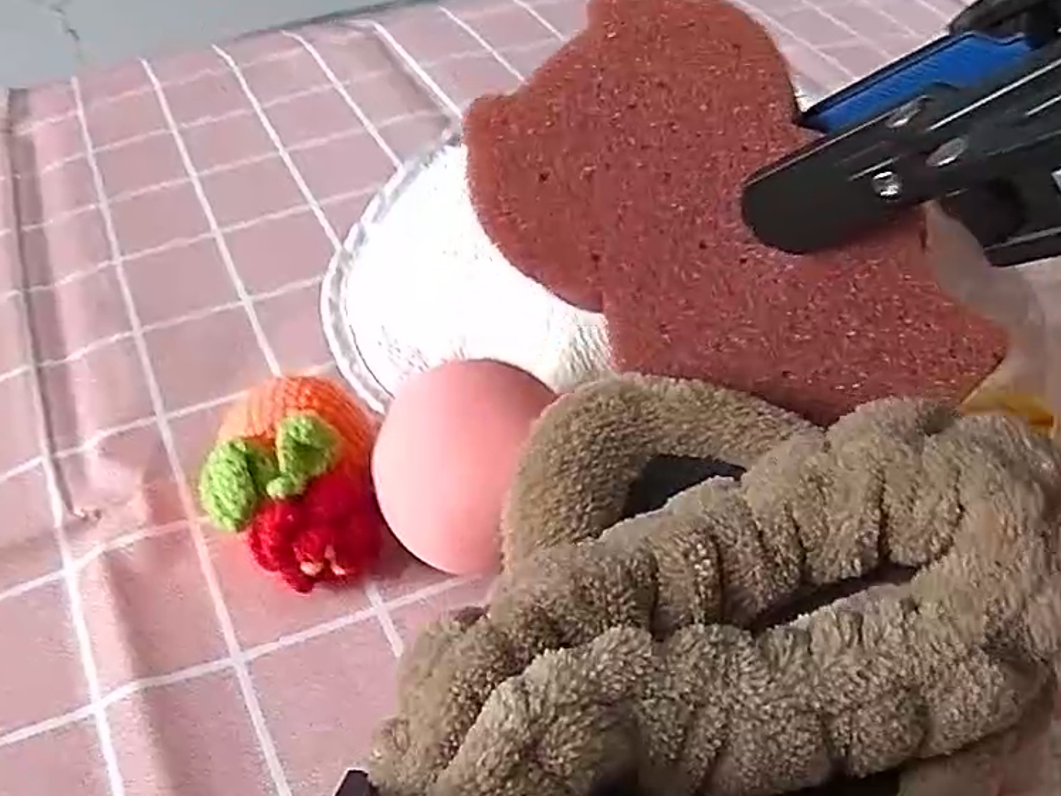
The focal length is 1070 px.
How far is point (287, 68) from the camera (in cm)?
45.2
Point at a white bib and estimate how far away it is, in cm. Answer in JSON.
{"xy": [441, 280], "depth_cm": 29.6}
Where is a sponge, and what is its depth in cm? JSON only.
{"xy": [656, 165], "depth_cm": 20.2}
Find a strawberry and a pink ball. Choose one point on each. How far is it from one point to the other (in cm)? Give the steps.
Strawberry: pixel (291, 480), depth ~ 24.5 cm
Pink ball: pixel (457, 464), depth ~ 24.1 cm
Offset in the image plane ~ 3.9 cm
Depth offset = 24.5 - 24.1 = 0.4 cm
Straight-line distance = sqrt(offset in the image plane**2 + depth offset**2) = sqrt(3.9**2 + 0.4**2) = 3.9 cm
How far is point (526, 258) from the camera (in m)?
0.22
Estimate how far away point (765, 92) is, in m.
0.19
